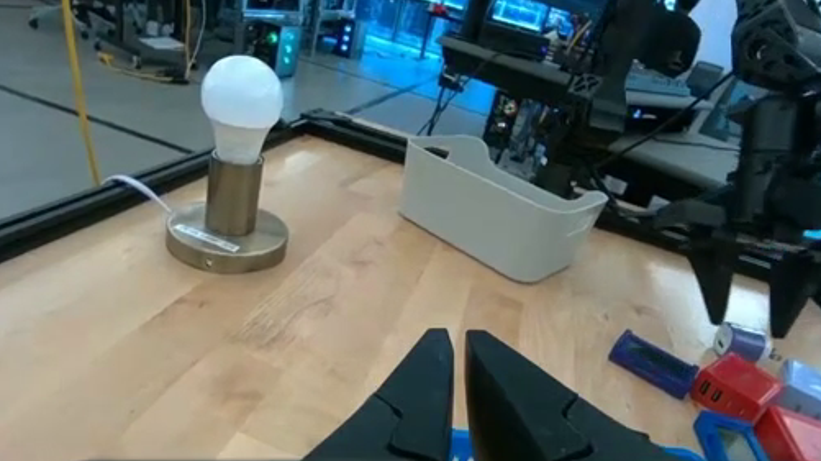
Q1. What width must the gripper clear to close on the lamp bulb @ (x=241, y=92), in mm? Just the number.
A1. 55

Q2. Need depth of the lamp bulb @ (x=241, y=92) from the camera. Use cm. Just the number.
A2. 37.8

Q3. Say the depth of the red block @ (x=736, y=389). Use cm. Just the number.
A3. 38.4

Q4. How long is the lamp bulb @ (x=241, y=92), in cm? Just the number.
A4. 7.7

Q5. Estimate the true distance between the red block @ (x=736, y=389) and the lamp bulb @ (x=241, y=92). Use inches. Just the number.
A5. 16.4

